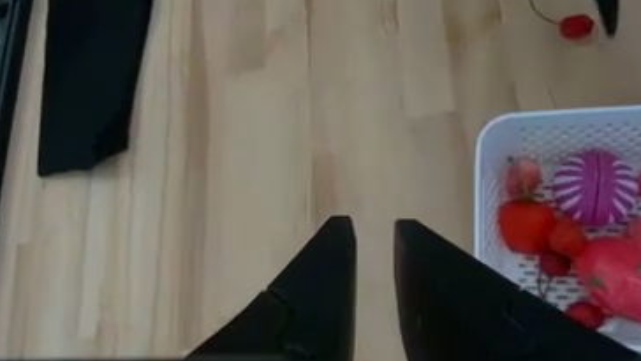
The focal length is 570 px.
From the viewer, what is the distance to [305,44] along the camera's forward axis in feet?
1.878

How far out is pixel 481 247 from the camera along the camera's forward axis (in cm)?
38.1

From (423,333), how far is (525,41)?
1.513 ft

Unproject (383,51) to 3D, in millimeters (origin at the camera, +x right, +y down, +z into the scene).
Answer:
(60, -123, 539)

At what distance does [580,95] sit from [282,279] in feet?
1.468

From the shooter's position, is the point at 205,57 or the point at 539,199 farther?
the point at 205,57

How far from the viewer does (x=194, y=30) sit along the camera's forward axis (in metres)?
0.630

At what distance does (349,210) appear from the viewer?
0.504 m

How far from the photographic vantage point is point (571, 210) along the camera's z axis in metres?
0.405

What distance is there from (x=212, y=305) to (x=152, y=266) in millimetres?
79

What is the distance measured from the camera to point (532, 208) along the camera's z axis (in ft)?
1.361

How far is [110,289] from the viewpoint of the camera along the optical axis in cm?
56.8

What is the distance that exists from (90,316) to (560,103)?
47.9 centimetres

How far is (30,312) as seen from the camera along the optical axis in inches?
23.37

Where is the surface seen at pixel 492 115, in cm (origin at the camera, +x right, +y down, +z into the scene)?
(14.6, -5.6, 48.4)

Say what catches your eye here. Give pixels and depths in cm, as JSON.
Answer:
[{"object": "stem", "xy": [574, 27], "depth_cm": 47.7}]

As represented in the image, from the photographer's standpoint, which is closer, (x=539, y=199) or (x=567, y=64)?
(x=539, y=199)

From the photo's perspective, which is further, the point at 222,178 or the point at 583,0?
the point at 222,178
